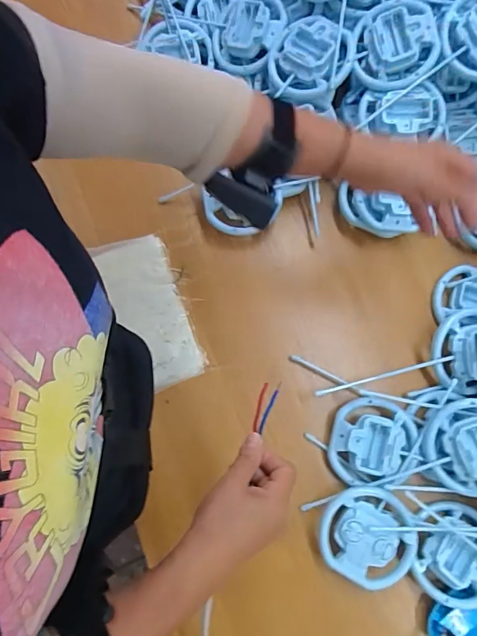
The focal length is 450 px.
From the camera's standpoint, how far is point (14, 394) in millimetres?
204

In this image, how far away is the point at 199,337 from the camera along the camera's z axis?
0.556m

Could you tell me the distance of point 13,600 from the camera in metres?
0.192

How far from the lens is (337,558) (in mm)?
482

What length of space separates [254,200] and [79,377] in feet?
0.821

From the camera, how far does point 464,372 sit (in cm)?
52.7

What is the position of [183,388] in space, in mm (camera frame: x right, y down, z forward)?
(-66, 85, 544)

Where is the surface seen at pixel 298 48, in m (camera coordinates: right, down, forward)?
(0.074, -0.331, 0.553)

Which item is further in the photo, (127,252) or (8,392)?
(127,252)

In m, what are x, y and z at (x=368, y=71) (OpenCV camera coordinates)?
(0.162, -0.307, 0.561)

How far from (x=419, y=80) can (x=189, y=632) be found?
26.55 inches

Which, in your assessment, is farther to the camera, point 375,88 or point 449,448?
point 375,88

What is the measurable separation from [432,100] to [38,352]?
1.812 ft

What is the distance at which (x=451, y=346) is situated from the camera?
529 millimetres

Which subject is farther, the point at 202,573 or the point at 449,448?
the point at 449,448

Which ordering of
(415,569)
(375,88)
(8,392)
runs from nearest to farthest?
(8,392) → (415,569) → (375,88)

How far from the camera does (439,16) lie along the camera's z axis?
556 millimetres

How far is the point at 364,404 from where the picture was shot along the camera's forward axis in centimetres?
52.8

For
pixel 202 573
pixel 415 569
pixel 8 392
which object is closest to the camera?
pixel 8 392

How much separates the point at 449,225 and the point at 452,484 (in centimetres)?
27.9

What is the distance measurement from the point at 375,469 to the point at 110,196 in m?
0.427

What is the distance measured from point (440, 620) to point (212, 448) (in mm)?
299

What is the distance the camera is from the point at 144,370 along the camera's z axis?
42.9cm
